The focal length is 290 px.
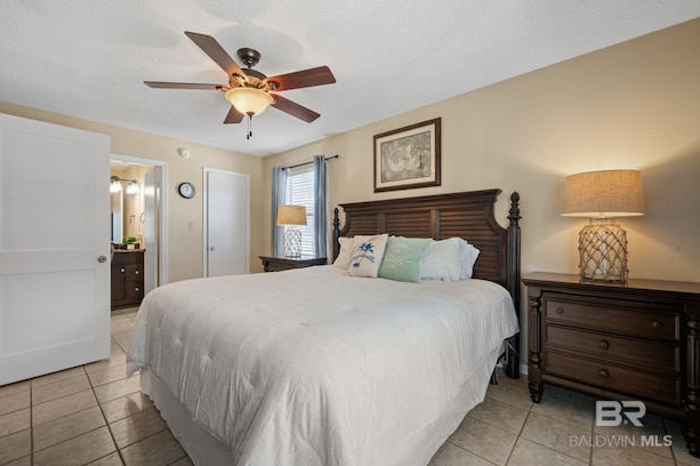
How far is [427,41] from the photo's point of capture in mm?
2043

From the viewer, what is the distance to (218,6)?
1707 millimetres

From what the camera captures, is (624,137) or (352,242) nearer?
(624,137)

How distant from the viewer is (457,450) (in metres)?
1.59

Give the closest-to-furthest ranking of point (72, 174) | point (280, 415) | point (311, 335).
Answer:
point (280, 415)
point (311, 335)
point (72, 174)

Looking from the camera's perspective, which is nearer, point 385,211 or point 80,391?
point 80,391

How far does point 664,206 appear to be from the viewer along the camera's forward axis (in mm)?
1973

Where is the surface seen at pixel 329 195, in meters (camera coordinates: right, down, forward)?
(-0.29, -0.51, 4.04)

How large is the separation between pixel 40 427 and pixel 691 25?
4750mm

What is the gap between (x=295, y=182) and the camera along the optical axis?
465cm

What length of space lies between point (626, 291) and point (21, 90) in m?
5.00

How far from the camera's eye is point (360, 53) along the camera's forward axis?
7.12ft

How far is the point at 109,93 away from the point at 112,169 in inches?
150

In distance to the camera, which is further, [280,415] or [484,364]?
[484,364]

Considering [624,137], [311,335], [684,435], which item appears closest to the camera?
[311,335]

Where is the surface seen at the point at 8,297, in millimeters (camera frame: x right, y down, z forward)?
(-2726, 513, 2292)

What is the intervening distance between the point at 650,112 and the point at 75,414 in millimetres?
4307

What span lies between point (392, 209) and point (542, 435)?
2200 mm

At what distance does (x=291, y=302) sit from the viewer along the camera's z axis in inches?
62.9

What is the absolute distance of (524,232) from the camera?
8.18 ft

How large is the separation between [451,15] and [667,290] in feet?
6.44

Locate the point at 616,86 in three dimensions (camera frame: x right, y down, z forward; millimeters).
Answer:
(1899, -1051, 2138)

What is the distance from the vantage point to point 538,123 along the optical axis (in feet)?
8.02
